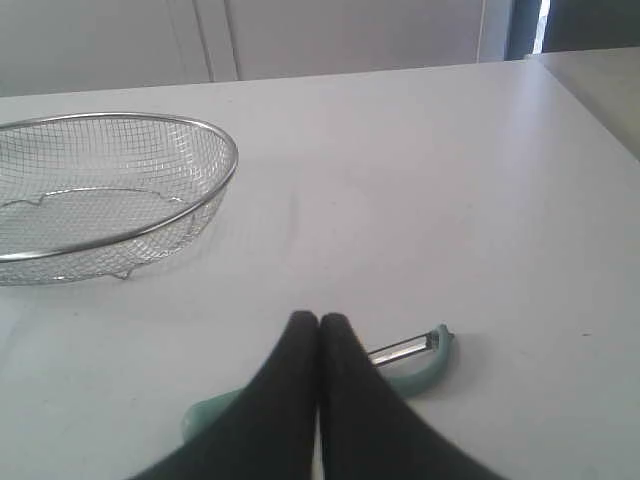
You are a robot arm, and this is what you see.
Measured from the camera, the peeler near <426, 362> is 29.4 cm away.
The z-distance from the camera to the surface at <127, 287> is 37.6 cm.
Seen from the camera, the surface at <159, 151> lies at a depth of 46.4 cm.
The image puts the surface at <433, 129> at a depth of 52.1 cm.
